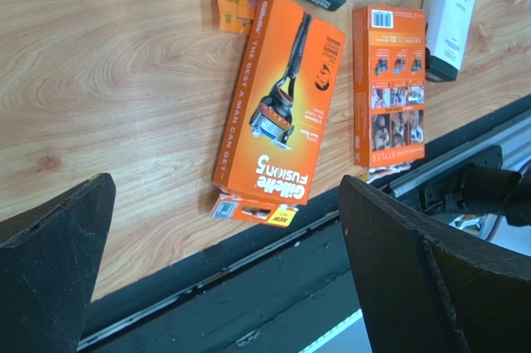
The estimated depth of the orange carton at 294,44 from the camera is 36.7 centimetres.
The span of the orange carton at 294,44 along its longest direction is 20.1 centimetres.
